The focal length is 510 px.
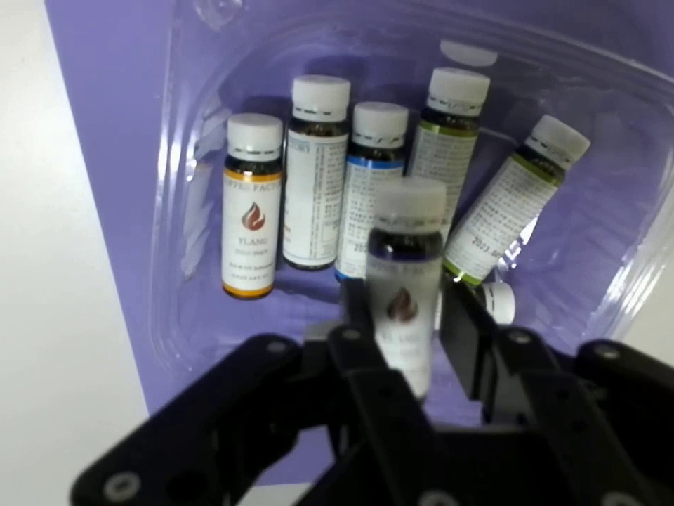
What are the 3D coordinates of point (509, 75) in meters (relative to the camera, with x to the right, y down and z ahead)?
(0.070, -0.073, 0.215)

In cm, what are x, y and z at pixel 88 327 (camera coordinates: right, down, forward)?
(-12.4, 3.7, 25.2)

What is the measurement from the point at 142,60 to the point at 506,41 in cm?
14.4

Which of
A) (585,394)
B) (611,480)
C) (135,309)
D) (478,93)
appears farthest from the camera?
(135,309)

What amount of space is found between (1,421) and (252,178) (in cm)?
20.6

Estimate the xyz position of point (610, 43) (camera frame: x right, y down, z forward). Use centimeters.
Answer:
(11.1, -8.5, 21.5)

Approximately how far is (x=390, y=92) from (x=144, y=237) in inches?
4.97

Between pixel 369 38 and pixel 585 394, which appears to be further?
pixel 369 38

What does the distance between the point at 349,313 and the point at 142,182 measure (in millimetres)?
126

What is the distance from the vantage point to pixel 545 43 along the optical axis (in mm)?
212

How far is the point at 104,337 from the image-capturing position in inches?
10.06

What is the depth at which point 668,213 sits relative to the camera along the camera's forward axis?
0.26 metres

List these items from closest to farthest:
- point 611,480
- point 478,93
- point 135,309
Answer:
point 611,480
point 478,93
point 135,309

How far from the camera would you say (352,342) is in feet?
0.41

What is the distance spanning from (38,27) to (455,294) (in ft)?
0.59

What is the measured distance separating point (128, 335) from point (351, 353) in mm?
176

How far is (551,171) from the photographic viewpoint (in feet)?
0.69

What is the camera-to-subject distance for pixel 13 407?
0.890 ft

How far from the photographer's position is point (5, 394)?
0.27 m

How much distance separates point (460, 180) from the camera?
0.21 meters

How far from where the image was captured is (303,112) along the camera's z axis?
19.9cm

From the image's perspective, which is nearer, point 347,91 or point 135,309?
point 347,91
